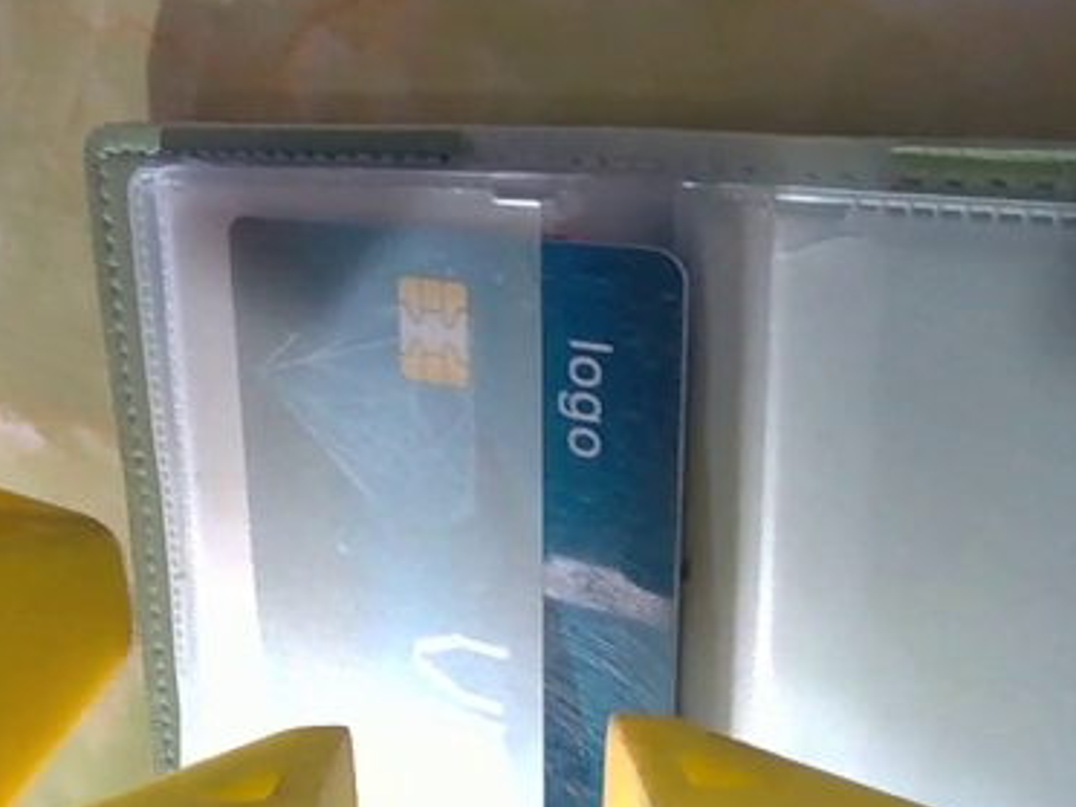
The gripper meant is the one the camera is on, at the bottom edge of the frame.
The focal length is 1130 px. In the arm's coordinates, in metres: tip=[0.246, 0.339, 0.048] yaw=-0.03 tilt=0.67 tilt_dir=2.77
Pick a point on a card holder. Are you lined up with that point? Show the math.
Card holder: at (1034, 533)
Going straight down, the gripper lands at: (633, 646)
Error right in the image ~ 0.035 m
Error up in the image ~ 0.020 m
Image right, in the arm's axes = (cos(yaw), sin(yaw)) = (cos(-0.03), sin(-0.03)) = (1.000, -0.030)
Image up, in the arm's axes = (-sin(yaw), cos(yaw)) = (0.030, 1.000)
Move = error right * image right + error up * image up = 0.035 * (1.000, -0.030) + 0.020 * (0.030, 1.000) = (0.036, 0.019) m
Goal = tip + move = (0.246, 0.339) + (0.036, 0.019) = (0.282, 0.358) m
Distance to move = sqrt(0.036**2 + 0.019**2) = 0.041 m
Lined up (within 0.02 m)? 0.041 >= 0.02, so no
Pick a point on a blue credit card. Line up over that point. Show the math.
Blue credit card: at (614, 302)
Going straight down, the gripper lands at: (633, 646)
Error right in the image ~ -0.002 m
Error up in the image ~ 0.036 m
Image right, in the arm's axes = (cos(yaw), sin(yaw)) = (cos(-0.03), sin(-0.03)) = (1.000, -0.030)
Image up, in the arm's axes = (-sin(yaw), cos(yaw)) = (0.030, 1.000)
Move = error right * image right + error up * image up = -0.002 * (1.000, -0.030) + 0.036 * (0.030, 1.000) = (-0.001, 0.036) m
Goal = tip + move = (0.246, 0.339) + (-0.001, 0.036) = (0.245, 0.375) m
Distance to move = sqrt((-0.001)**2 + 0.036**2) = 0.036 m
Lined up before the move (within 0.02 m)? 0.036 >= 0.02, so no
